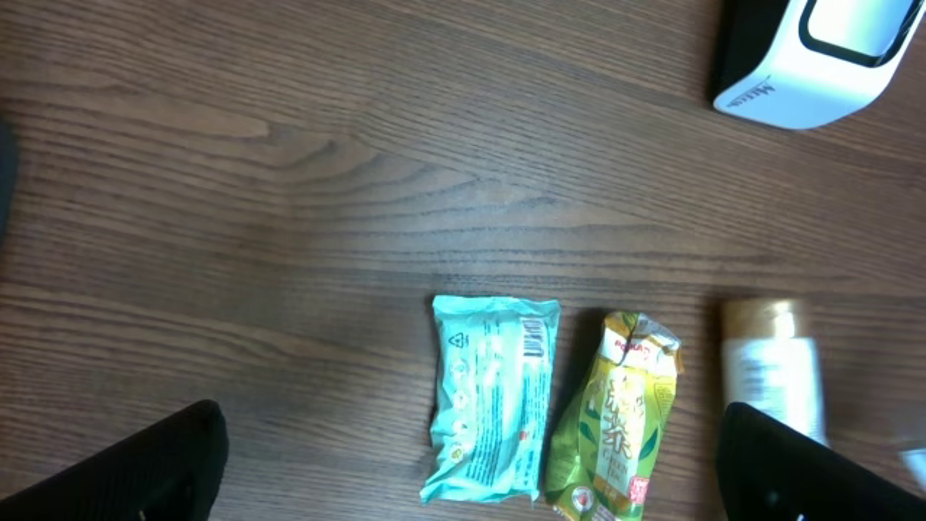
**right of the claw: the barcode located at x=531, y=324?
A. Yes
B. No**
A.

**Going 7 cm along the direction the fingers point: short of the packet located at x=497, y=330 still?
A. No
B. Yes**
B.

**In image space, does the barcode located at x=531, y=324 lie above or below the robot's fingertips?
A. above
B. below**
A.

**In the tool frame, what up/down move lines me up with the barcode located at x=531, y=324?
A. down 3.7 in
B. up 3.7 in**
A.

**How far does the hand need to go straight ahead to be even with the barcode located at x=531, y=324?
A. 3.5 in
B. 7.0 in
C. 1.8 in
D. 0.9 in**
B.

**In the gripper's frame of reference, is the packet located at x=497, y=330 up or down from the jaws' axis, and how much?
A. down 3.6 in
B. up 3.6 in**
A.

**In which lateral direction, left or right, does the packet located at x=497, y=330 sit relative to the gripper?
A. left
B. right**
B.

